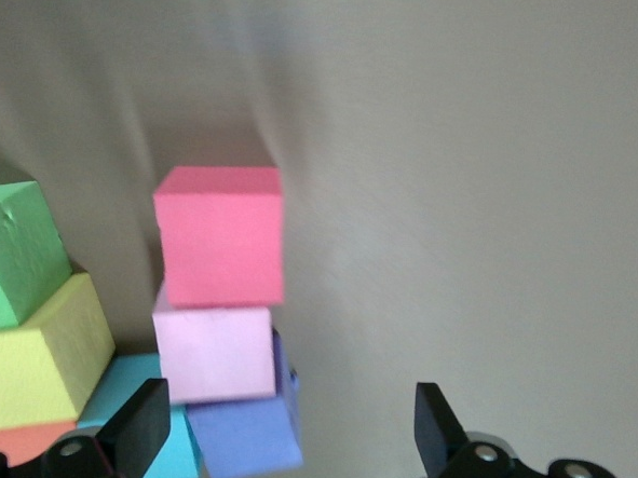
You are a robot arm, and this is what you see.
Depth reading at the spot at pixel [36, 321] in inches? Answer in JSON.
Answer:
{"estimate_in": 8.4}
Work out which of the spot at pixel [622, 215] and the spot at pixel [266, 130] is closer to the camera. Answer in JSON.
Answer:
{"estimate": "spot at pixel [266, 130]"}
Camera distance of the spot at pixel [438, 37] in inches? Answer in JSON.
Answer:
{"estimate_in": 9.1}
